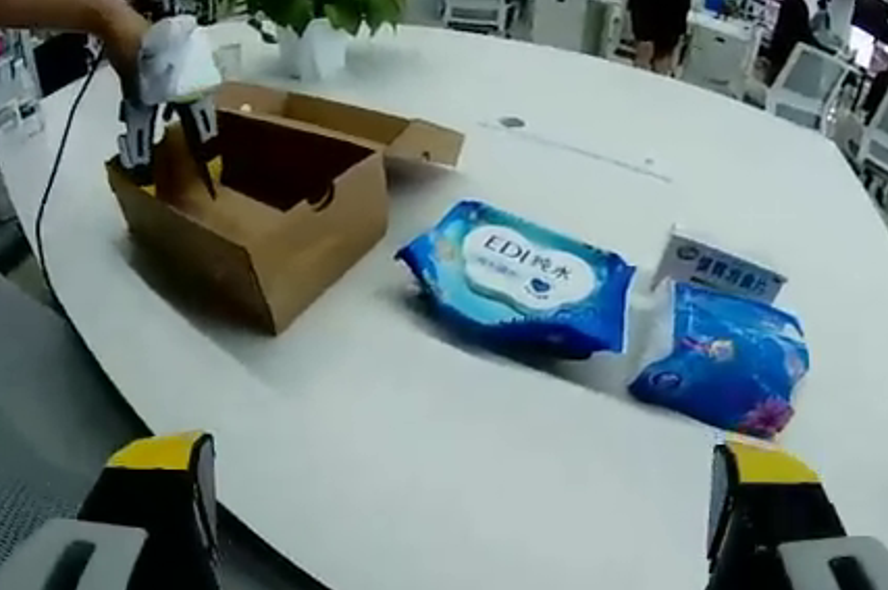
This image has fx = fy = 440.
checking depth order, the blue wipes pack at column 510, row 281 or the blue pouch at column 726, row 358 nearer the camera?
the blue pouch

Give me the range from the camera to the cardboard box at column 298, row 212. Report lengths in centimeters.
29.8 cm

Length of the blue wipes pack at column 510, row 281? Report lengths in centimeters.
17.2 cm

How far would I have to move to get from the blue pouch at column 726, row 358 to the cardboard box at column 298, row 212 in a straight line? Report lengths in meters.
0.314 m

